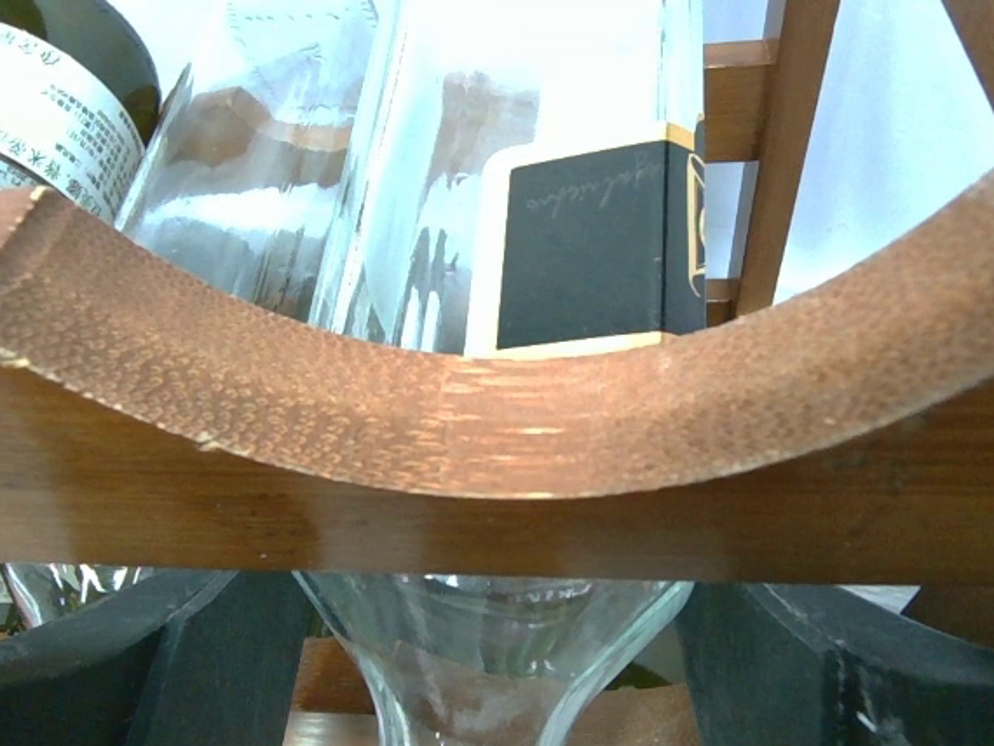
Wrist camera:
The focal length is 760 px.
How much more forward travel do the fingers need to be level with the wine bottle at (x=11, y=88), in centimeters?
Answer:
13.2 centimeters.
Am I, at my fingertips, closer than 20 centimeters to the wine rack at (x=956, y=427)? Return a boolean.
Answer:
True
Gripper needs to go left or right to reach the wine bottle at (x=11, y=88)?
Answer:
Left.
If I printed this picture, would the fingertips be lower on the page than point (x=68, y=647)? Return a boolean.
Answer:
False.
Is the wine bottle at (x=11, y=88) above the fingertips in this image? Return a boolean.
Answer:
True.
